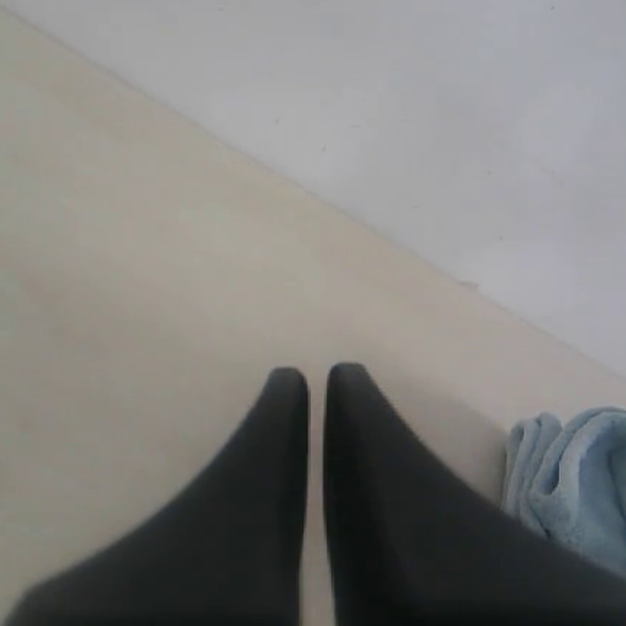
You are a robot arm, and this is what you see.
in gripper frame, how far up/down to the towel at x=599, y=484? The gripper should go 20.2 cm down.
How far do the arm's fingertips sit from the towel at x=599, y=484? I'd put it at 36.3 cm.
